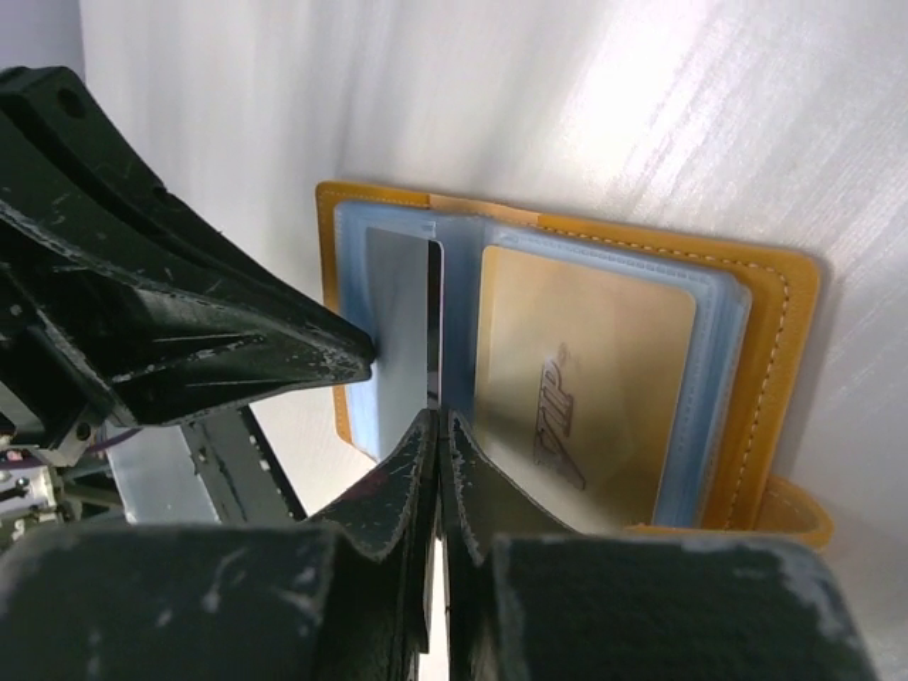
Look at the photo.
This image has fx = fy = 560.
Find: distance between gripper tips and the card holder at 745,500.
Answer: Roughly 7.5 centimeters
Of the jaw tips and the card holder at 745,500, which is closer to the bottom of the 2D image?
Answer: The card holder at 745,500
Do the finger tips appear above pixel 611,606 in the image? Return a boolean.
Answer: True
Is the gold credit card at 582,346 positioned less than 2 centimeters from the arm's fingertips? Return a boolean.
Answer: False
